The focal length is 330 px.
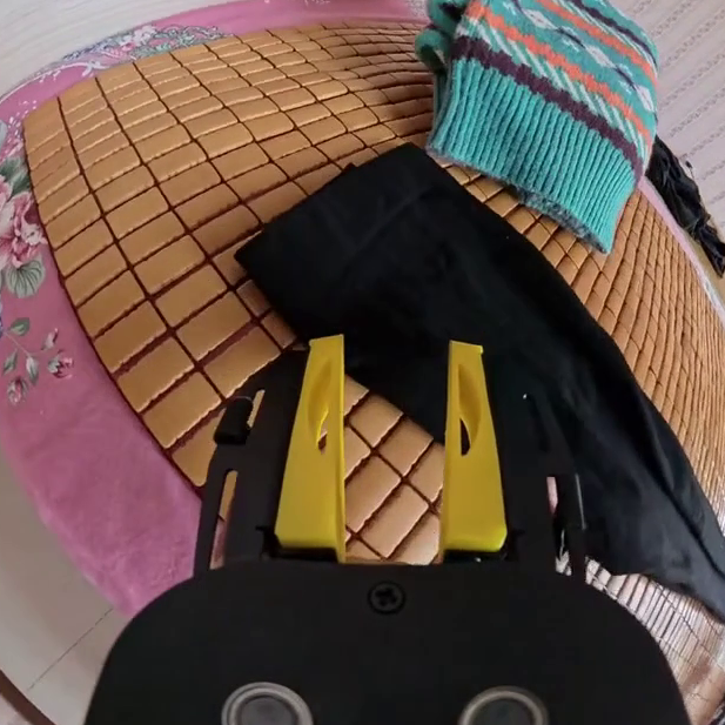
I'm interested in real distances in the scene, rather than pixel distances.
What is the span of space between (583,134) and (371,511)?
1.128 ft

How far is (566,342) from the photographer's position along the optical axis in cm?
21.8

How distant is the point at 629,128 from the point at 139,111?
1.447ft

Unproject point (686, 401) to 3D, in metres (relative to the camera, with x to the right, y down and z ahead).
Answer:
(0.402, 0.059, 0.285)

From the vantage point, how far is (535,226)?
0.897 feet

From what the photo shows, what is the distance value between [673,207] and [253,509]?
0.923 m

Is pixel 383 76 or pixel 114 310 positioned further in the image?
pixel 383 76

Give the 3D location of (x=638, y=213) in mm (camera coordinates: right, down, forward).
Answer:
(477, -255, 406)

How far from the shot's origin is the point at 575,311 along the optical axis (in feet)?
0.708

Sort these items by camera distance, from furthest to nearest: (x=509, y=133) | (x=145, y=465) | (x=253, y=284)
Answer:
1. (x=509, y=133)
2. (x=253, y=284)
3. (x=145, y=465)

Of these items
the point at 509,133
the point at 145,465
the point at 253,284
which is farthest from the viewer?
the point at 509,133

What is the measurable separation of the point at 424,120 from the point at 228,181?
210 millimetres

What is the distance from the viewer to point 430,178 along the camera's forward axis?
0.739ft

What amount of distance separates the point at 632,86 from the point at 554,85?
4.40 inches

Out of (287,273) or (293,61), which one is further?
(293,61)

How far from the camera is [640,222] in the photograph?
39.4cm

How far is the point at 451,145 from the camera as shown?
0.755 feet

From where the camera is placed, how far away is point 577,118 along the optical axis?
0.666 ft

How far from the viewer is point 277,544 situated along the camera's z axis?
0.215 feet

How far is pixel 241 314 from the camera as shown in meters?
0.169

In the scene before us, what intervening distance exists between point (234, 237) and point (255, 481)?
0.152 metres

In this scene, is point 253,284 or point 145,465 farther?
point 253,284

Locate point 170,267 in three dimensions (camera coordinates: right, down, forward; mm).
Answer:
(-107, -50, 163)
